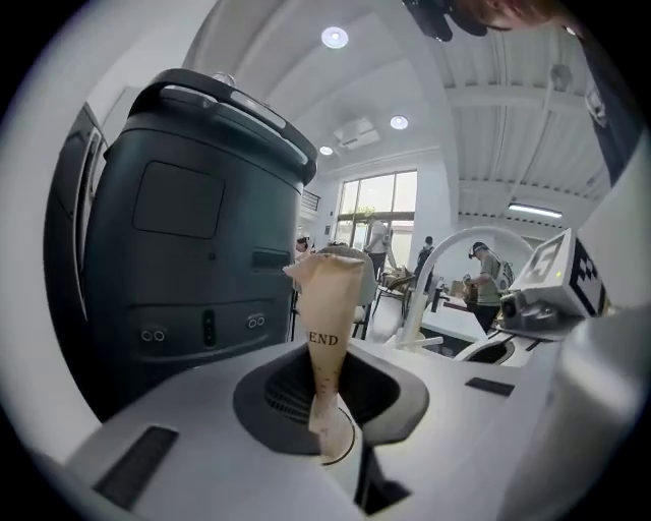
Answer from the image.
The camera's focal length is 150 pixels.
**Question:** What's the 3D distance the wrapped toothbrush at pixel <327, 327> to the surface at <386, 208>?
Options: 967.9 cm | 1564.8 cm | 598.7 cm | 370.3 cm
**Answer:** 598.7 cm

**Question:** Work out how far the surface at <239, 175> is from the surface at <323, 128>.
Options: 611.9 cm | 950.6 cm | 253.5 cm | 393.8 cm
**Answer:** 611.9 cm

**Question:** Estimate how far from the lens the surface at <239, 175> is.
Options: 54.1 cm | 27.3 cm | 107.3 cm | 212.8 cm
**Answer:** 27.3 cm

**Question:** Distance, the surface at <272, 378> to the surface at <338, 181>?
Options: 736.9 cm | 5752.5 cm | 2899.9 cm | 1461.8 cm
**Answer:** 736.9 cm

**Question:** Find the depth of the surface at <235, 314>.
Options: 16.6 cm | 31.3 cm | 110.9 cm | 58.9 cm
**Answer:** 31.3 cm

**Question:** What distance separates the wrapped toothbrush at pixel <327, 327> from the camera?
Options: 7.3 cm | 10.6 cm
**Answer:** 7.3 cm

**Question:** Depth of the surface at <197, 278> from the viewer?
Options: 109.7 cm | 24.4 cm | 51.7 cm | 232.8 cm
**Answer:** 24.4 cm

